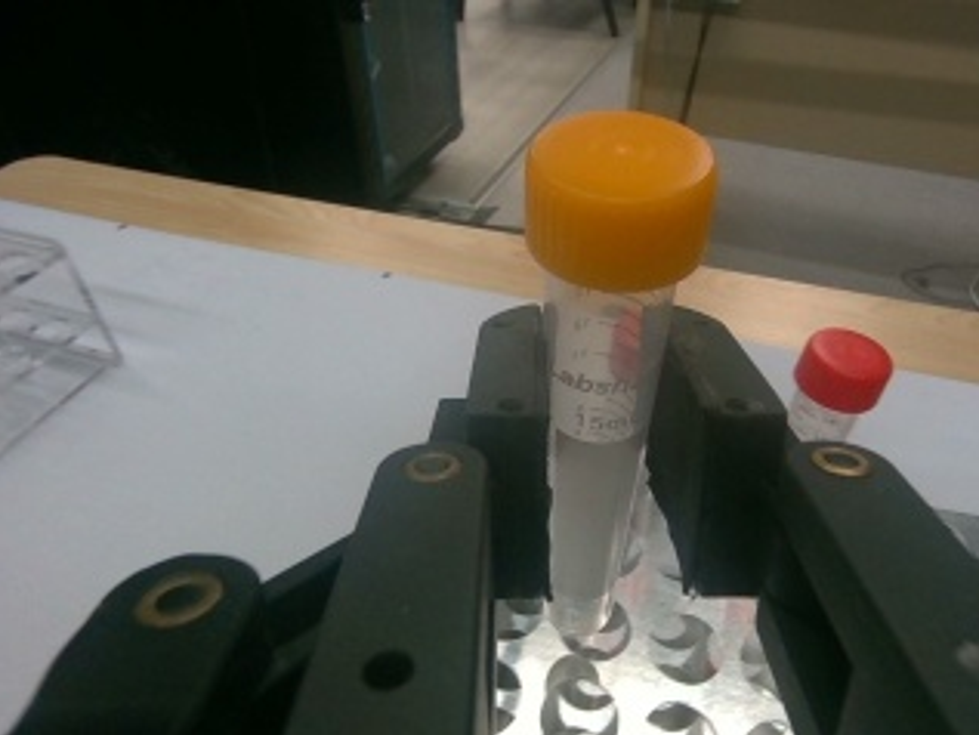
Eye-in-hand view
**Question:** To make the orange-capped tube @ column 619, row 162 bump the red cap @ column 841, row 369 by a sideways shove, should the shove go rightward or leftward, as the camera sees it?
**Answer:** rightward

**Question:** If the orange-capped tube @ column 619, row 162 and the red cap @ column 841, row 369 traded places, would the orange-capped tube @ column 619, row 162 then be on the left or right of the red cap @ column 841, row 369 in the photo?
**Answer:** right

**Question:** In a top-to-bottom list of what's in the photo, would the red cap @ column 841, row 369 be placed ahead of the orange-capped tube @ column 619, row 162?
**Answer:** no

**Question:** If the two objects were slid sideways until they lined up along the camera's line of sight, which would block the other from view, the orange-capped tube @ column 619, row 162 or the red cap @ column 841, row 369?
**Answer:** the orange-capped tube

